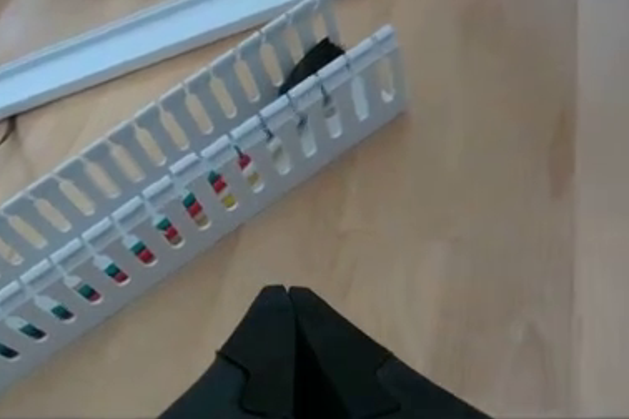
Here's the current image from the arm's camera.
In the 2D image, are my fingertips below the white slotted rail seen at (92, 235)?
Yes

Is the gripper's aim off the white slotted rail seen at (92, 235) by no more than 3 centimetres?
No

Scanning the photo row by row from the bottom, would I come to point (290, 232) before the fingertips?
No

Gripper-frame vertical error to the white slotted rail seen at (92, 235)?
Down 2.0 centimetres

